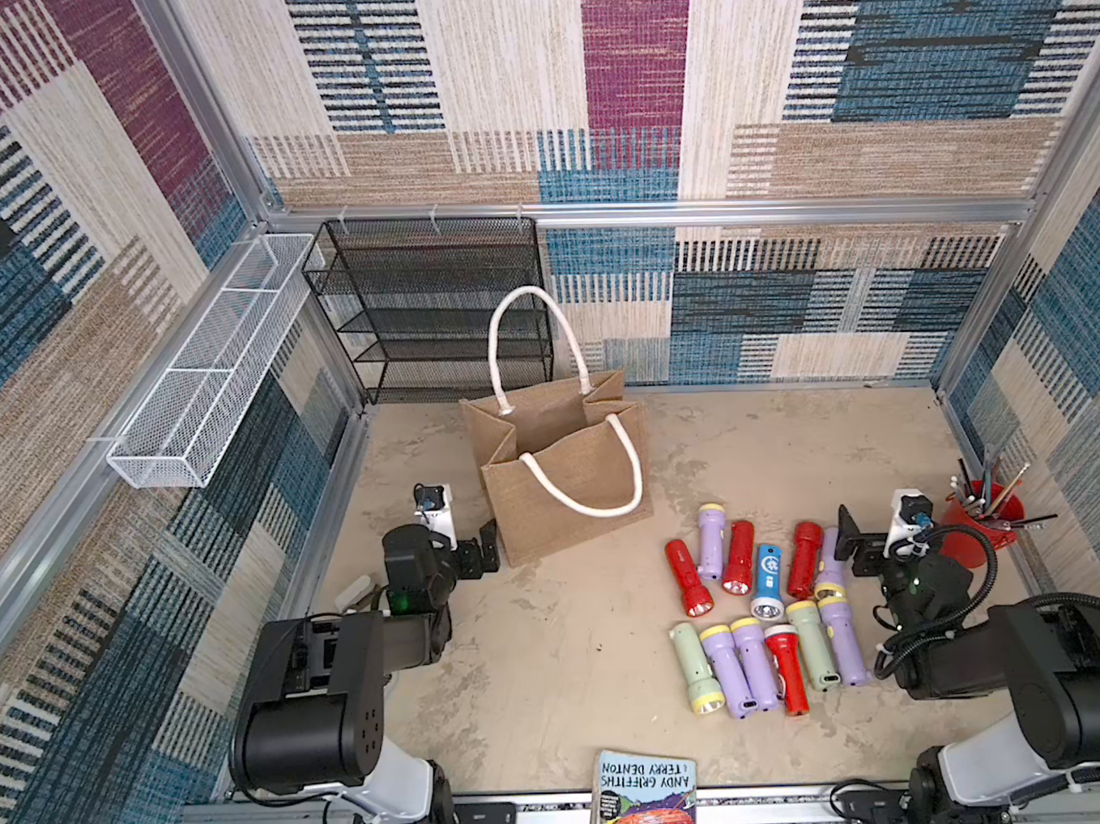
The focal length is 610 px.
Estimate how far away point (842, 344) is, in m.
1.207
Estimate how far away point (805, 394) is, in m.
1.224
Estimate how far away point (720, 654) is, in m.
0.865
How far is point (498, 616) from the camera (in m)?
0.937
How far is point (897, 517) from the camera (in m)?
0.790
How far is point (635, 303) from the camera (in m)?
1.120
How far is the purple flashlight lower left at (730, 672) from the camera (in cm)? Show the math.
Physical size ≈ 12.8 cm
Opposite edges: (712, 626), (749, 717)
Size in pixels = sqrt((749 - 712)^2 + (717 - 626)^2) = 98 px
Depth = focal length * physical size / size in pixels = 610 * 12.8 / 98 = 79.7 cm
